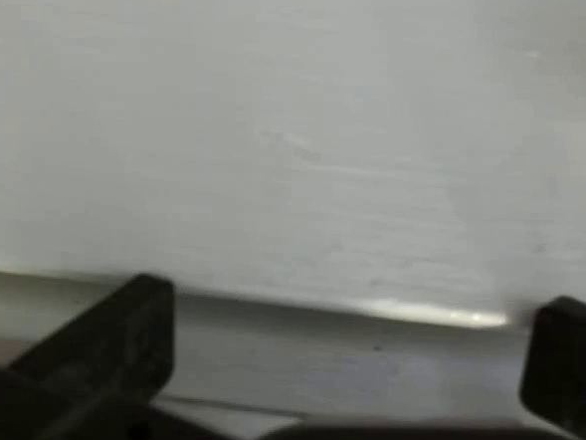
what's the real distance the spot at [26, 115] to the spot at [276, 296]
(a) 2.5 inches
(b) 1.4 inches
(a) 2.5 inches
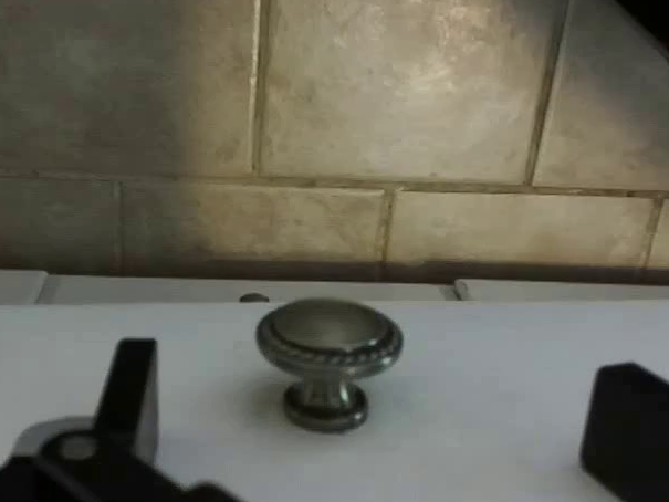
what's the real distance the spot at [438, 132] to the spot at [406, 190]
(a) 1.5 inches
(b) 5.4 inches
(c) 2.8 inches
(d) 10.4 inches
(c) 2.8 inches
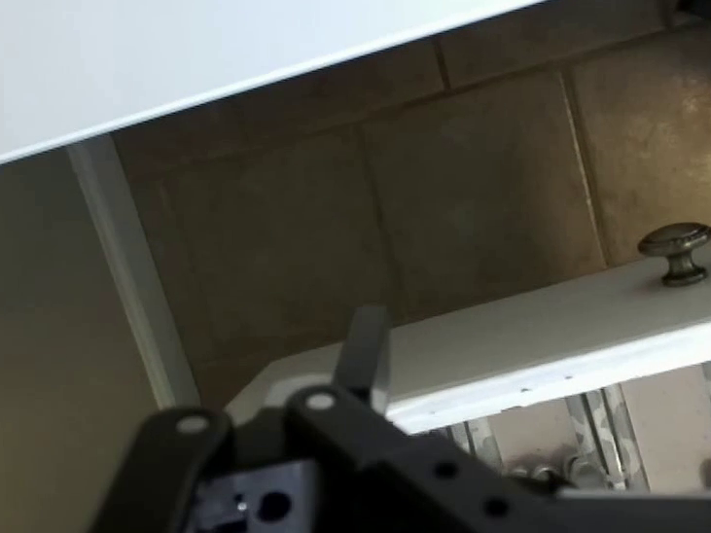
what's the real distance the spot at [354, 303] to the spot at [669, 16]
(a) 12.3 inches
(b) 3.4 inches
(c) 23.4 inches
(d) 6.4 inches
(c) 23.4 inches
